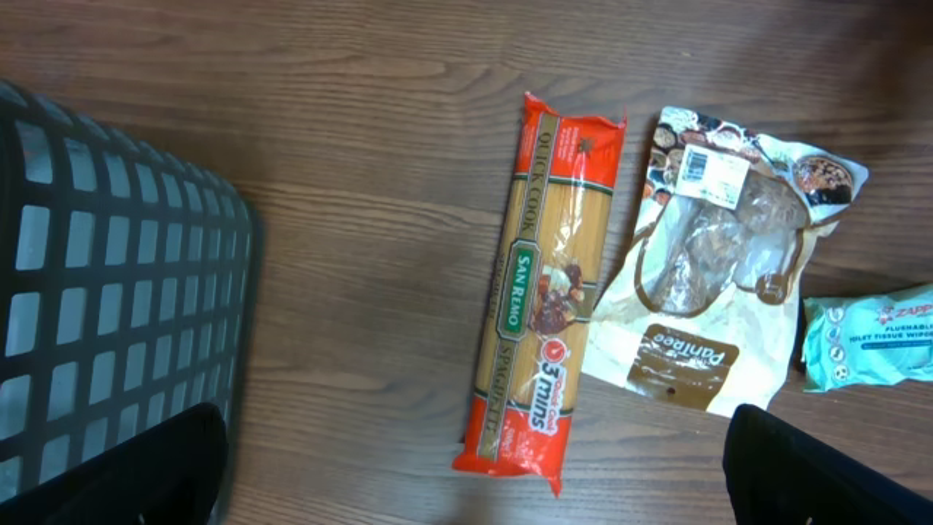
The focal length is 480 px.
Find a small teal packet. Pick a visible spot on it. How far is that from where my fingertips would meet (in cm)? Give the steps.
Where the fingertips would meet: at (464, 431), depth ≈ 9.5 cm
Small teal packet: at (869, 333), depth ≈ 35.5 cm
Ahead = object depth - fingertip depth = 35.5 - 9.5 = 26.0 cm
Right of the fingertips ≈ 30.4 cm
Down from the fingertips ≈ 1.9 cm
Total distance = sqrt(ahead^2 + right^2 + down^2) = sqrt(26.0^2 + 30.4^2 + 1.9^2) = 40.0 cm
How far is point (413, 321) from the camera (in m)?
0.419
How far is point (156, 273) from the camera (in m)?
0.271
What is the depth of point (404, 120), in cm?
41.6
